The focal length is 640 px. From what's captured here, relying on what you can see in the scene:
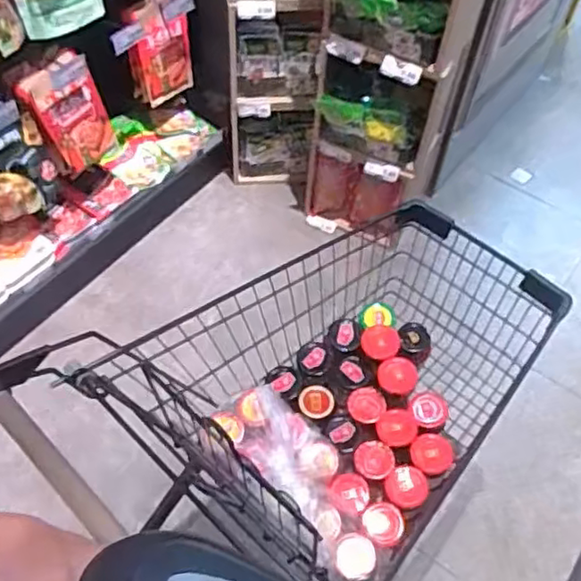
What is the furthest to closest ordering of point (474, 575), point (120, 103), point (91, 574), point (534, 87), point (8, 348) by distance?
point (534, 87)
point (120, 103)
point (8, 348)
point (474, 575)
point (91, 574)

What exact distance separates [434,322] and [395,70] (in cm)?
62.1

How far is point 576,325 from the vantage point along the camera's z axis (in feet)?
6.081

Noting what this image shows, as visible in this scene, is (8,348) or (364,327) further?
(8,348)

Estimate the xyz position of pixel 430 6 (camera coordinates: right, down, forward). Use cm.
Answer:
(29.1, -58.8, 136.5)

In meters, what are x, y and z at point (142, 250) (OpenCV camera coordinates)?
(-0.431, -0.114, 1.861)

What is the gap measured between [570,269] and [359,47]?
961 mm

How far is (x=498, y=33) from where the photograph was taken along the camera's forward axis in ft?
5.447

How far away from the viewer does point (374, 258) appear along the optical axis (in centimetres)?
112.3

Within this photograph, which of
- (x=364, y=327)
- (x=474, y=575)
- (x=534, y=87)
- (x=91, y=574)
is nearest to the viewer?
(x=91, y=574)

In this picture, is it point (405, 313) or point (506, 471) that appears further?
point (506, 471)

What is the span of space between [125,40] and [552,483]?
1.437 meters

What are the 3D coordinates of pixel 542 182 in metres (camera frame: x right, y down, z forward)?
(0.831, -0.353, 2.143)

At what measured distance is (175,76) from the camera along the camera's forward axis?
1.807 meters

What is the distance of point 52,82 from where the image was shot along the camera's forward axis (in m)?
1.424

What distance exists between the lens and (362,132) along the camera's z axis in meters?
1.638

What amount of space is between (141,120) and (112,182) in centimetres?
25.1

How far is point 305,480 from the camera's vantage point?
0.943 metres

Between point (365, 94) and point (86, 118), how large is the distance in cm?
66.6

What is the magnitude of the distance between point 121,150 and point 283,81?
0.493 m

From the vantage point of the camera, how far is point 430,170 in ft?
6.201

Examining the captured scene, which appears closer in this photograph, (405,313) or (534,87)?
(405,313)

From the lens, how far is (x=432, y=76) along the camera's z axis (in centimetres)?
146.8
